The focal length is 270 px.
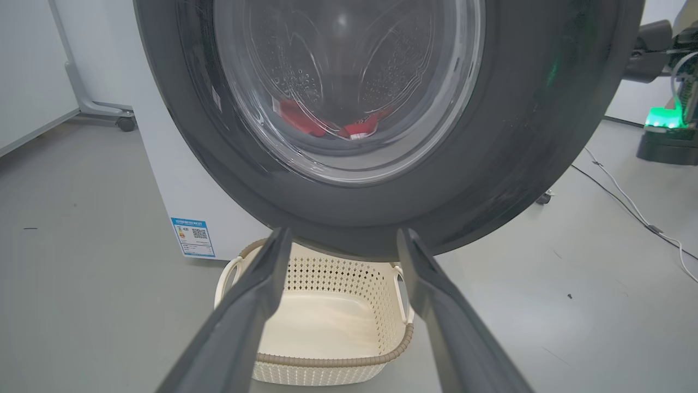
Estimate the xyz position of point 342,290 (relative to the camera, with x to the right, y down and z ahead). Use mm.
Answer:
(-14, 169, 558)

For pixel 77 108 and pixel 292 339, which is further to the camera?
pixel 77 108

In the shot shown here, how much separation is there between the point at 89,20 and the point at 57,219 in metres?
0.727

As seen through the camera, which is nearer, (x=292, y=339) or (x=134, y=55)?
(x=134, y=55)

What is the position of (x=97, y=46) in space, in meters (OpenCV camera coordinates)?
(-0.858, -0.554, 0.853)

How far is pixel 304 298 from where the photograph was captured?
53.9cm

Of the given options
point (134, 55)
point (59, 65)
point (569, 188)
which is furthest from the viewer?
point (569, 188)

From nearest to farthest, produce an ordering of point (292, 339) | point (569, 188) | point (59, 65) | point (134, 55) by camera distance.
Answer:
point (134, 55) < point (292, 339) < point (59, 65) < point (569, 188)

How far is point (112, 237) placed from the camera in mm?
536

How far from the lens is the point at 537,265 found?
788 mm

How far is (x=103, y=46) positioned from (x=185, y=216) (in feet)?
2.691

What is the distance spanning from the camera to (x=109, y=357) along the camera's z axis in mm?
390

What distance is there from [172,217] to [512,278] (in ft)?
2.784

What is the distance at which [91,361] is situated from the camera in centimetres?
38.0

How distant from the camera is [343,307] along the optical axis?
0.539m

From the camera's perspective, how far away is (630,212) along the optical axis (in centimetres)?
118.4

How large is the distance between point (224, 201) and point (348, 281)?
11.63 inches

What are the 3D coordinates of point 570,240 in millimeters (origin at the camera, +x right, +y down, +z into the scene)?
(779, 110, 920)

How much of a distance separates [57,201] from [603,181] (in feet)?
7.131

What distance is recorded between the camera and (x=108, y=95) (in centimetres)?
95.8

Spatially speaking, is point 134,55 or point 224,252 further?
point 224,252

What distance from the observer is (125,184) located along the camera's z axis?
2.131 ft

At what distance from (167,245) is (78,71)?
2.921 ft
